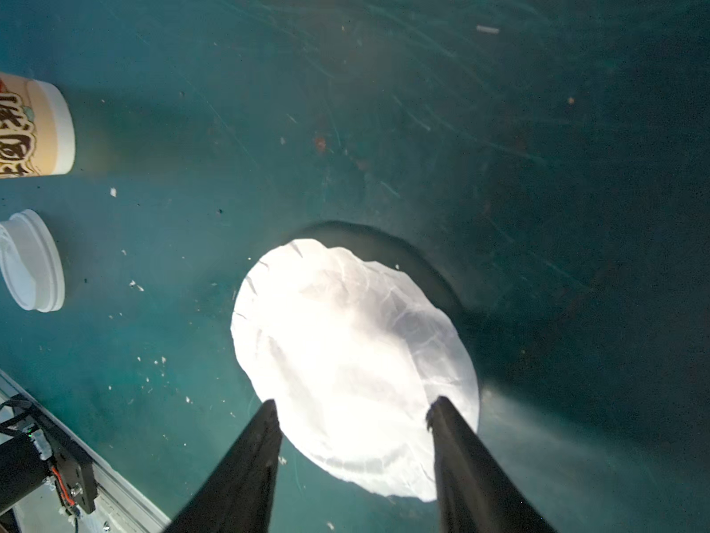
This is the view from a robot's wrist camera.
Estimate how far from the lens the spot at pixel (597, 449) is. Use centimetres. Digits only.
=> 10.0
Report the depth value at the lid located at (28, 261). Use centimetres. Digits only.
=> 24.2
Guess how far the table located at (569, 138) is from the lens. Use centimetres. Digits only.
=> 8.7
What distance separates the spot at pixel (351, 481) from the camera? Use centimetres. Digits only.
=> 15.2
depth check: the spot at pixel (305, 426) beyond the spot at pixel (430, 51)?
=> yes
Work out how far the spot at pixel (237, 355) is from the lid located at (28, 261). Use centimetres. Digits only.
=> 22.7
